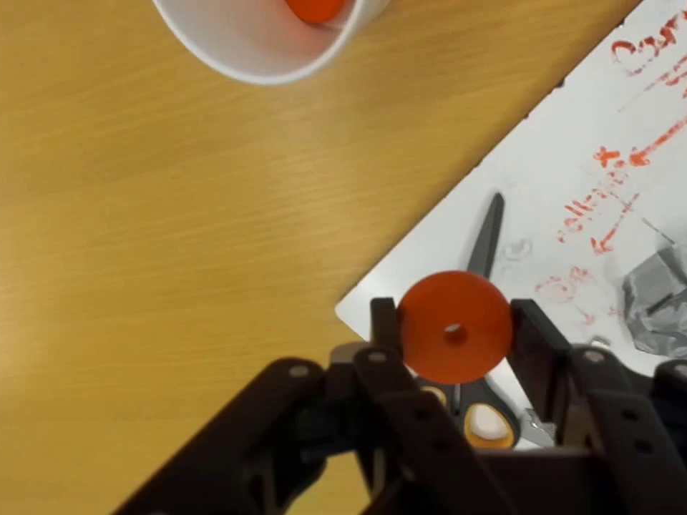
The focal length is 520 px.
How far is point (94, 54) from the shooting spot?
33.8 cm

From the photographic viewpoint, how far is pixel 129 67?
1.098 ft

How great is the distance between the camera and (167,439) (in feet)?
1.580

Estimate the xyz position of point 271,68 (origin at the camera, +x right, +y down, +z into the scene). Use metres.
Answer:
(-0.028, -0.073, 0.204)

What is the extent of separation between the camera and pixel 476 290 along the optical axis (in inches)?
6.57

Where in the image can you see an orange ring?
[444, 296]

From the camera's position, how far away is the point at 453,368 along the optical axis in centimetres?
17.0

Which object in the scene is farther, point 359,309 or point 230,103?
point 359,309

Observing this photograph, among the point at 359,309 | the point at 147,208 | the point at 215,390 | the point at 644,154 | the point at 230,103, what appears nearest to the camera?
the point at 644,154

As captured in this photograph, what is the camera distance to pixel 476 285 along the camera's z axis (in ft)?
0.549

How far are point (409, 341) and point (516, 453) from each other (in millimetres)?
74

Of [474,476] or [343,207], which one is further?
[343,207]

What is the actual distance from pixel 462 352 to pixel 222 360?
0.289m

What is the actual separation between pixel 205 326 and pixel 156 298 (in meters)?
0.044

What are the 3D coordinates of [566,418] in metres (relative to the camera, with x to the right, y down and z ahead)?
(0.052, 0.038, 0.121)

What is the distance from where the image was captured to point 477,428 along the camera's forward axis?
1.185ft

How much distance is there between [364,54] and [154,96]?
0.462 feet

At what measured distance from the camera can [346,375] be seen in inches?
4.95
